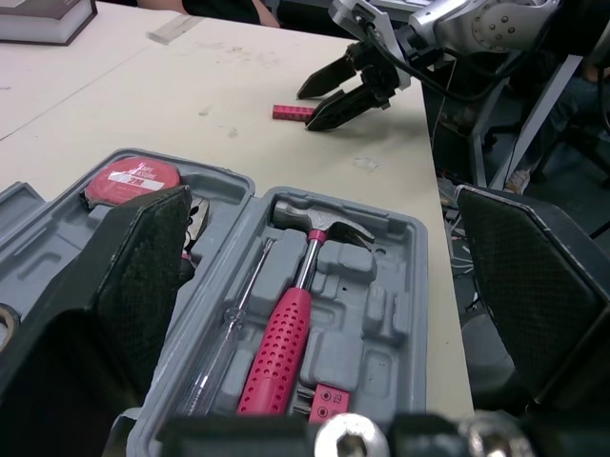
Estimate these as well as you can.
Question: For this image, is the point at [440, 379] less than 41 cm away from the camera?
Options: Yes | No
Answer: Yes

